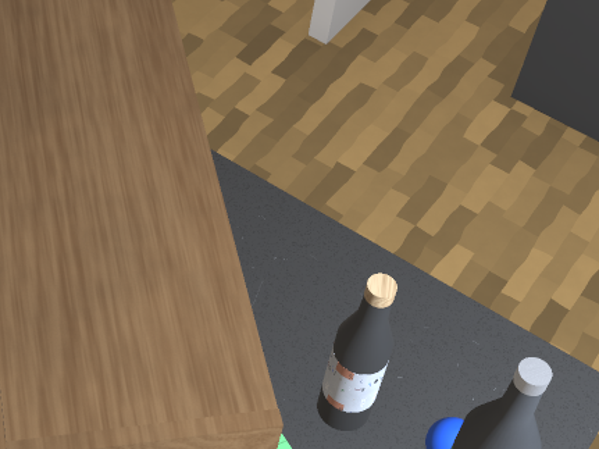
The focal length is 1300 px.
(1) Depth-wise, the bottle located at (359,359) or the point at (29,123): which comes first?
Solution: the point at (29,123)
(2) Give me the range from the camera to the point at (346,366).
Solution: approx. 1.364 m
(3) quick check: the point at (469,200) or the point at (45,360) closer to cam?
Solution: the point at (45,360)
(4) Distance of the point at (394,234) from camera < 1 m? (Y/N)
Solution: N
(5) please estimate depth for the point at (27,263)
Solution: approx. 0.829 m
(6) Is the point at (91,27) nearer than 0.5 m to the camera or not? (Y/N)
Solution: N
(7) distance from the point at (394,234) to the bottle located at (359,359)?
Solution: approx. 1.339 m
